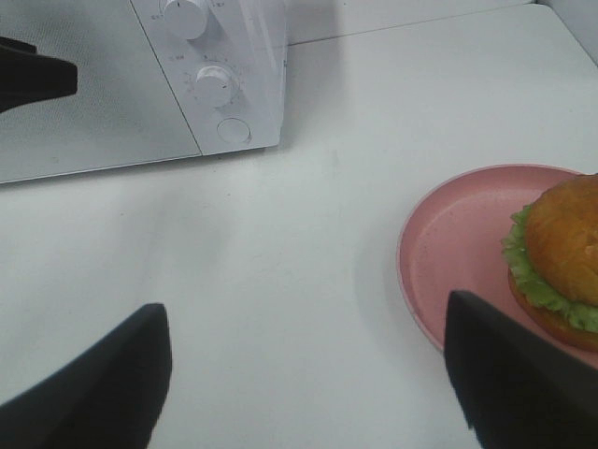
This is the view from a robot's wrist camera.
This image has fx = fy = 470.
Question: Report the depth value at the burger at (565, 257). Use m. Digits only.
Answer: 0.296

Question: distance from the burger at (565, 257) to the pink plate at (458, 243), in m? Digits only.
Answer: 0.119

Question: How far off is pixel (46, 363) from whoever took this picture, in m? Digits only.
Answer: 0.414

Question: Camera distance of the pink plate at (458, 243), in m? Digits only.
Answer: 0.412

Question: How far into the scene is pixel (323, 296), counting from the camera, in m? Digits only.
Answer: 0.409

Question: How far away does pixel (544, 374) sit from the point where this was shot, in m? Digits only.
Answer: 0.077

Question: distance from pixel (544, 374) to pixel (575, 125), in m? Digits only.
Answer: 0.490

